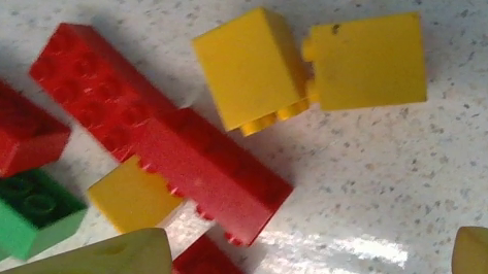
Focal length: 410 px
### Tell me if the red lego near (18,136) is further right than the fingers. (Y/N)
N

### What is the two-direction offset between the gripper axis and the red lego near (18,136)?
Go 13.1 cm to the left and 2.3 cm down.

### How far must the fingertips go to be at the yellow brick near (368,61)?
Around 7.2 cm to the yellow brick near (368,61).

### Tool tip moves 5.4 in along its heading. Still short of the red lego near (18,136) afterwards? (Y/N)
N

